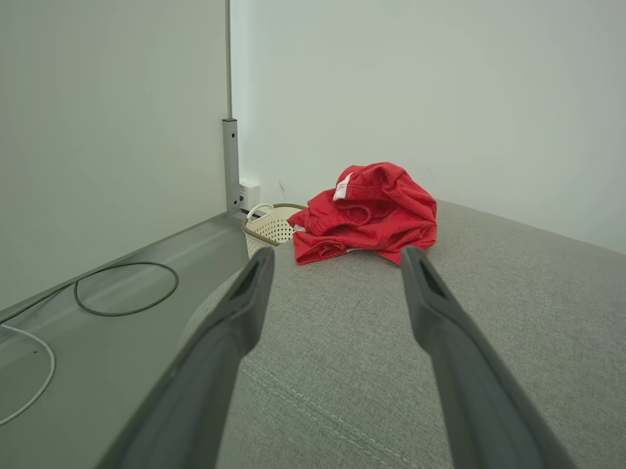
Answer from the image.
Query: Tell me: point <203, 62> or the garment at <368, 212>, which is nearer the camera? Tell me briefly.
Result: Looks like the garment at <368, 212>.
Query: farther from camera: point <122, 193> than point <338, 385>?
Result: Yes.
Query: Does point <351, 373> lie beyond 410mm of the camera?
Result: No.
